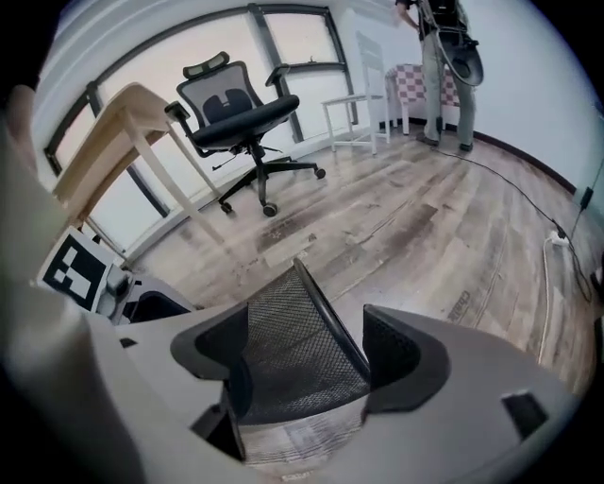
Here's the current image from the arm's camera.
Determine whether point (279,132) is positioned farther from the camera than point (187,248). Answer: yes
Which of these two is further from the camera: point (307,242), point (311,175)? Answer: point (311,175)
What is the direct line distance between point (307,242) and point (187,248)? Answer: approximately 73.7 centimeters
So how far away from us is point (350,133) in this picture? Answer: approximately 125.2 centimeters
